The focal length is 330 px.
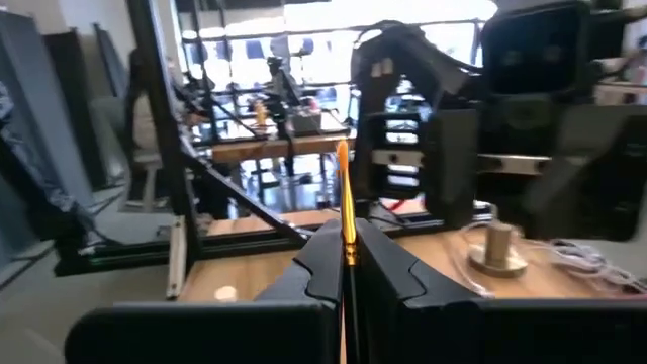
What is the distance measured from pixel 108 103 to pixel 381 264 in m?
2.174

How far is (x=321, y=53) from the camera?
4.560 metres

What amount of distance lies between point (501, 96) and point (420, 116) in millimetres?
45

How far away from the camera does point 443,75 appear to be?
1.132 feet

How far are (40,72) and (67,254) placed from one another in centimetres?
290.2

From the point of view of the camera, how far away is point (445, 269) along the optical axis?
0.604 metres

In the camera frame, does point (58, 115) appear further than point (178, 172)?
Yes

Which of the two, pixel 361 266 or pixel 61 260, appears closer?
pixel 361 266

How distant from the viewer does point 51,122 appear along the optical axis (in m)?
2.713

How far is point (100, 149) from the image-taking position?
3357 mm

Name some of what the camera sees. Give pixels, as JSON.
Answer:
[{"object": "orange-handled brush", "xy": [345, 202]}]

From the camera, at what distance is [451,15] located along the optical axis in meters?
4.574

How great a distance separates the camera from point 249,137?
184.2 centimetres

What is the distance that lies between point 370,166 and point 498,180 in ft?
0.251

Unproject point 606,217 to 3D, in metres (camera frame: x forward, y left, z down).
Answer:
(0.140, -0.122, 0.017)

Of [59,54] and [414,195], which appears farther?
[59,54]

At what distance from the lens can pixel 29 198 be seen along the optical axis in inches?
24.61

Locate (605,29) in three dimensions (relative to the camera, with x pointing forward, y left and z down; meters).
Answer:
(0.152, -0.132, -0.069)
